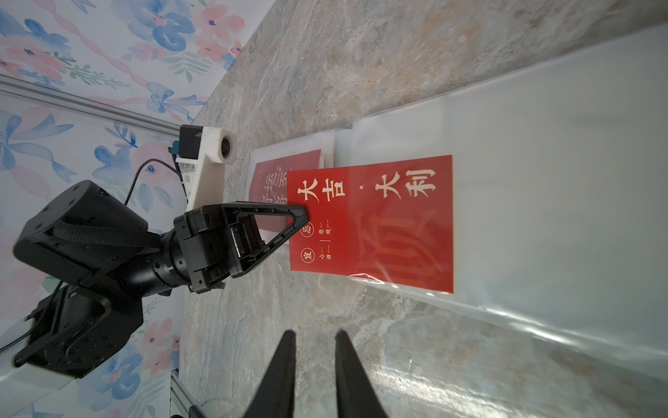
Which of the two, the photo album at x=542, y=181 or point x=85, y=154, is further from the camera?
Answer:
point x=85, y=154
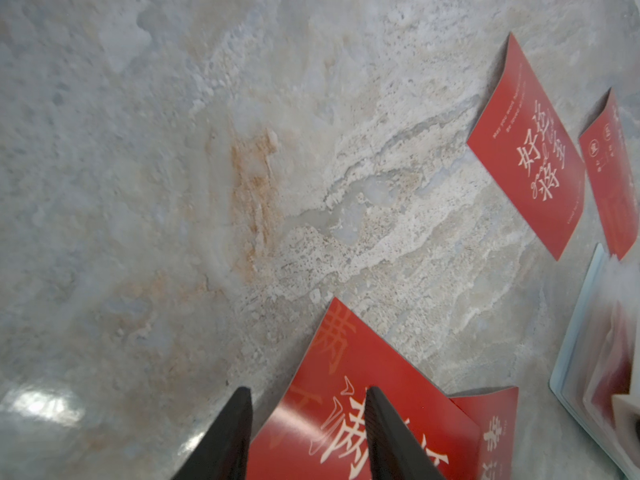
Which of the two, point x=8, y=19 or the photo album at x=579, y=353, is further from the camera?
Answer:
the photo album at x=579, y=353
